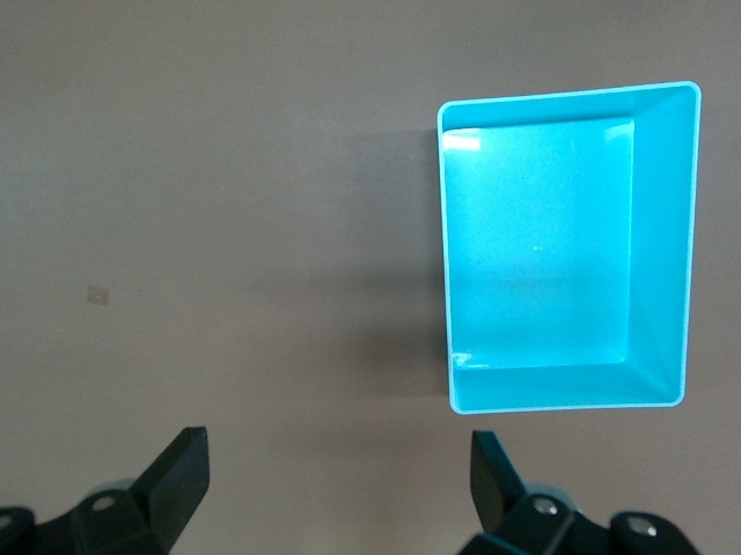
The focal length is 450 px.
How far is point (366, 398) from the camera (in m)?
0.585
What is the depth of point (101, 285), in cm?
58.7
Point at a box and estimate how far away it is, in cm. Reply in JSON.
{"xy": [567, 249], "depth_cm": 53.3}
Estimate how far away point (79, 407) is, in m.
0.620
